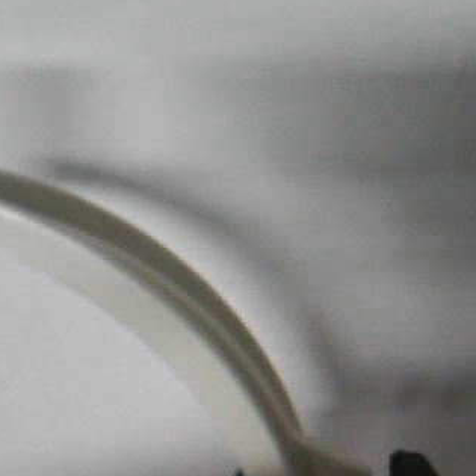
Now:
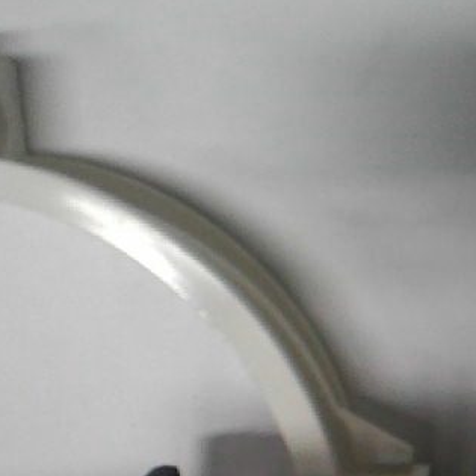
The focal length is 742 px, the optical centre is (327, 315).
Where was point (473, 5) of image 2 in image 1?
[168, 128]
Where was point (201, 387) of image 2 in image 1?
out of view
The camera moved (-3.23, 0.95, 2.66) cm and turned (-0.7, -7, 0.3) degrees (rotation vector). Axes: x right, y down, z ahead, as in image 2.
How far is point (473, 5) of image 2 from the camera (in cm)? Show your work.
In image 1: (168, 128)
Lens distortion: small
Corrected for the turn = (168, 128) rotated by (0.7, 7, -0.3) degrees = (260, 122)
Shift in x = 260 − 473 = -213 px
Pixels from centre = 260 − 327 = -67 px
Depth = (focal length × move right − pixels from centre × move ahead) / shift = (742 × (-3.23) − (-67) × 2.66) / (-213) = (-2396.66 − (-178.22)) / (-213) = -2218.44 / (-213) = 10.4 cm
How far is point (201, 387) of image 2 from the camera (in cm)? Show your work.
In image 1: out of view, so can't triangulate
Estimated depth ≈ 12.4 cm
